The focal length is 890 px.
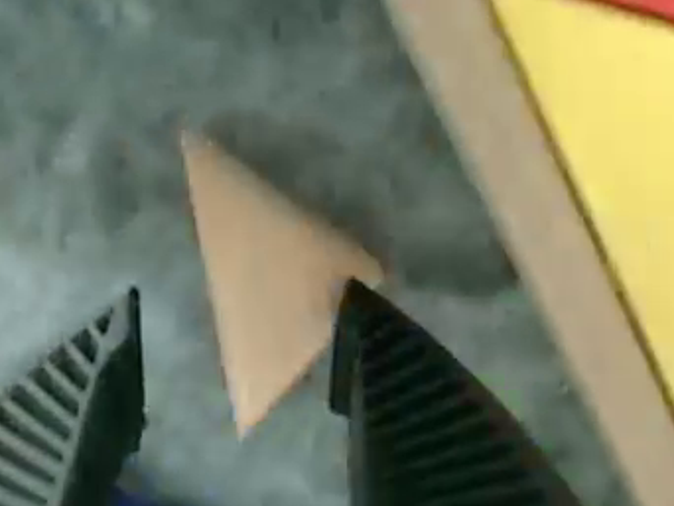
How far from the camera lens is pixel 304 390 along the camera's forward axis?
0.487 ft

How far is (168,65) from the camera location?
0.391 ft

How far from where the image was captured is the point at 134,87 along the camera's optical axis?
0.393ft

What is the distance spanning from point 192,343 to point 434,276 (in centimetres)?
3.9

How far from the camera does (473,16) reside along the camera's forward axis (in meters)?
0.114

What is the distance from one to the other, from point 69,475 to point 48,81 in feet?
0.180

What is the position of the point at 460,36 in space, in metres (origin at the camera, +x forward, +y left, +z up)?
(0.115, -0.015, 0.027)

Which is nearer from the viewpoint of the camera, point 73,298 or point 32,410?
point 32,410

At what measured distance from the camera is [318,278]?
0.437 feet

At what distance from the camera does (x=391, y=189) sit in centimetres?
13.3

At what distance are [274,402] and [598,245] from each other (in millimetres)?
54

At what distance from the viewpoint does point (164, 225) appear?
0.429ft

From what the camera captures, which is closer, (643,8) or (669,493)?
(643,8)

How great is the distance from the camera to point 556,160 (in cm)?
12.7

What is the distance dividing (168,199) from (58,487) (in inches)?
2.00

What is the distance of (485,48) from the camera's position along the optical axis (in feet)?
0.381

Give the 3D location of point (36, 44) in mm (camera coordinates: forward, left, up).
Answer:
(115, 40, 28)

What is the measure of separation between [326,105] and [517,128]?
2.6 centimetres

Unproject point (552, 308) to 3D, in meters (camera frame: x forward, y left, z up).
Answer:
(0.138, -0.031, -0.008)

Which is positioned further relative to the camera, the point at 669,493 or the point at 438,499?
the point at 669,493

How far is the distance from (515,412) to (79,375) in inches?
3.13
